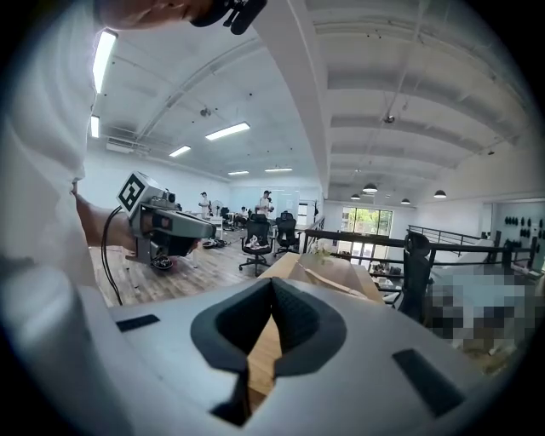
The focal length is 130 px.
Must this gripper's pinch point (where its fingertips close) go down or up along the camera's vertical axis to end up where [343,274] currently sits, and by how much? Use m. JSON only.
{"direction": "down", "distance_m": 0.252}

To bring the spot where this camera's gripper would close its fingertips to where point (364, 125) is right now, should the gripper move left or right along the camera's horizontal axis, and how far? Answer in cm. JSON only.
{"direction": "right", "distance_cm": 243.7}

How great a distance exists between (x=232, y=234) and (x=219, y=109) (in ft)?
13.957

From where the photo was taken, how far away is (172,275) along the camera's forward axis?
170.9cm

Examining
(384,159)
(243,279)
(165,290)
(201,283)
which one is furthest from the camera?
(384,159)

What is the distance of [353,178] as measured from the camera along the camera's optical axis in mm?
5753

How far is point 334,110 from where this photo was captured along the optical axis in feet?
7.795

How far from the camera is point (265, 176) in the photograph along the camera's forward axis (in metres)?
6.172

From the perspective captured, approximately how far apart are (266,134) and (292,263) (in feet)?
13.455

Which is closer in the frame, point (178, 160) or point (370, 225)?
point (178, 160)

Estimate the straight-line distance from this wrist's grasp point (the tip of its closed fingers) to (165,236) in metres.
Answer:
0.197

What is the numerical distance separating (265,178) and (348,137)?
402.8 cm

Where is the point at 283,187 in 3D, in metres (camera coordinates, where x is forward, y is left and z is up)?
(5.986, -0.507, 1.343)

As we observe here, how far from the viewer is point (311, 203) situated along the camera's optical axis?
5.816m

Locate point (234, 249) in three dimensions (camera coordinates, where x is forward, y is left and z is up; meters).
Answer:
(3.431, 1.054, -0.923)

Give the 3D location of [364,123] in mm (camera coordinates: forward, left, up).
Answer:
(2514, -2421, 2462)

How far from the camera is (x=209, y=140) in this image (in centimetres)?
408.1

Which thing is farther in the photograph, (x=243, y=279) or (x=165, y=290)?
(x=243, y=279)

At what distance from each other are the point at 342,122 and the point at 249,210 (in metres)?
5.247

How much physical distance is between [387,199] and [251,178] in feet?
23.398

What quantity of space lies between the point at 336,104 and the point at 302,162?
11.543 feet

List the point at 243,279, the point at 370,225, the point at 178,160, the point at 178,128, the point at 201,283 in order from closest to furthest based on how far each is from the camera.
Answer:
the point at 201,283 < the point at 243,279 < the point at 178,128 < the point at 178,160 < the point at 370,225

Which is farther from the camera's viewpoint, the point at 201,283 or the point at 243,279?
the point at 243,279

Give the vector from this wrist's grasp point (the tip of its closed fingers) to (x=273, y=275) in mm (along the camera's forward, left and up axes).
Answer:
(752, -16, -368)

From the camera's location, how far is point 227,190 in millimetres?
6793

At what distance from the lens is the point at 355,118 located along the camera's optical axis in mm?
2468

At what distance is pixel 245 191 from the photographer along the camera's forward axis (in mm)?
6446
